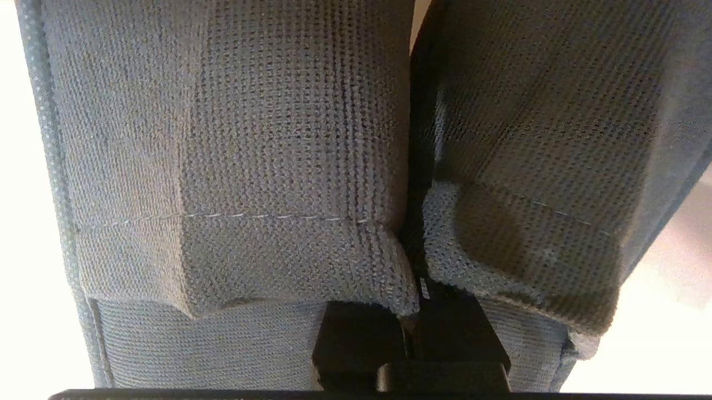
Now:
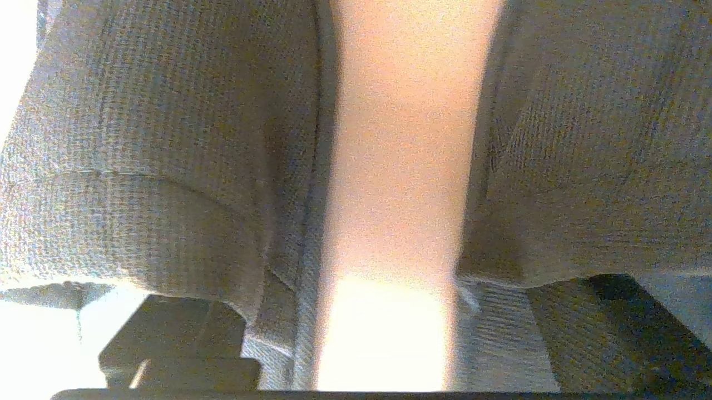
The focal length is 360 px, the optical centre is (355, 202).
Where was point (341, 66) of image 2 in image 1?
out of view
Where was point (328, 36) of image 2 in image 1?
out of view
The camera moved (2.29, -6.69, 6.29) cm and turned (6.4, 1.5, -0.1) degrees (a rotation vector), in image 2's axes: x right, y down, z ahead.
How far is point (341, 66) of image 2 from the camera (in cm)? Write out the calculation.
Same point in image 1: out of view, so can't triangulate
Estimated depth ~ 13.5 cm
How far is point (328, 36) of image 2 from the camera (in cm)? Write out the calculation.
Same point in image 1: out of view, so can't triangulate
Estimated depth ~ 13.1 cm
